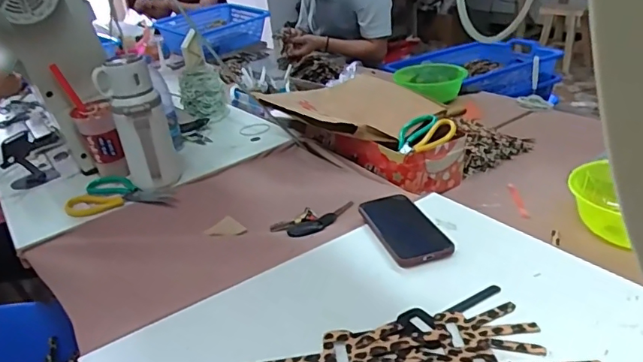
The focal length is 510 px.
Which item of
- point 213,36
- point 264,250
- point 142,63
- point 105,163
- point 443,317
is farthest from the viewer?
point 213,36

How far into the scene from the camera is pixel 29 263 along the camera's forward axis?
2.466ft

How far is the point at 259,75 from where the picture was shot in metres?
1.38

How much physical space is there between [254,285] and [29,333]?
0.51m

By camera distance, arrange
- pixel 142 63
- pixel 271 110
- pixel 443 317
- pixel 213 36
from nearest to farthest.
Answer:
pixel 443 317
pixel 142 63
pixel 271 110
pixel 213 36

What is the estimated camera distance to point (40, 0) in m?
0.80

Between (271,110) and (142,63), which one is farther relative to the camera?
(271,110)

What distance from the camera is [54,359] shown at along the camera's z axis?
871 millimetres

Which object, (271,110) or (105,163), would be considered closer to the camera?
(105,163)

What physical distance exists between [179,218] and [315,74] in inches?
32.23

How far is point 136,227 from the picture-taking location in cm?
79.1

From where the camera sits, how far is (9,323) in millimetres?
850

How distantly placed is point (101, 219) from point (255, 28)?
1.69m

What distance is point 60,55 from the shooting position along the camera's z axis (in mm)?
839

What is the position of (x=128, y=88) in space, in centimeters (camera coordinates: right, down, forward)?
(-30.3, -14.4, 79.4)

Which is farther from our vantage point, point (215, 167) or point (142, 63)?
point (215, 167)

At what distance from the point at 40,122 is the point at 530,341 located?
53.59 inches

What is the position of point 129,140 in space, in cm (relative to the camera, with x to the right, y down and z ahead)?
(-31.2, -6.5, 82.3)

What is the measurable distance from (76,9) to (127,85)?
178 mm

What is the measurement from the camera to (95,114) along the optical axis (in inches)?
33.95

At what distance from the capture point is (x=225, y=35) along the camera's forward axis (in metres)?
2.23

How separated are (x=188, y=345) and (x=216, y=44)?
1.88 m

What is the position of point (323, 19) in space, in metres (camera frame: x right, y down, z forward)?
(0.007, -0.611, 1.948)
